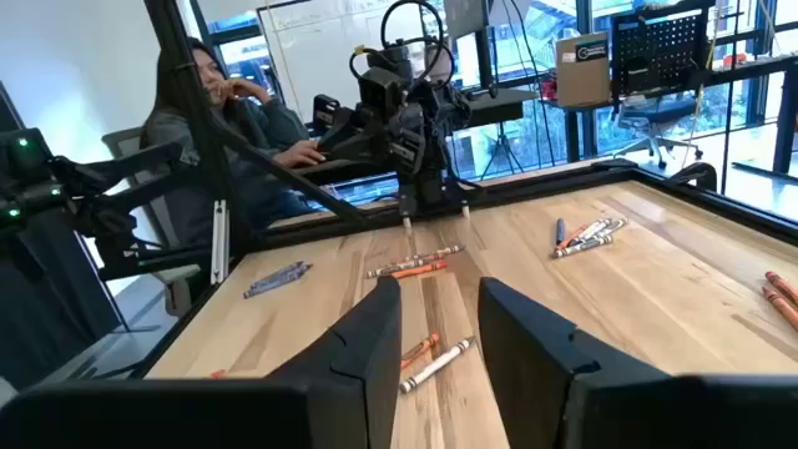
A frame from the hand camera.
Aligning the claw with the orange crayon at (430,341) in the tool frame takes 1.2cm right and 19.2cm down.
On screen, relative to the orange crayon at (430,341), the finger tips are higher.
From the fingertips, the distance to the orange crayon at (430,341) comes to 30.5cm.
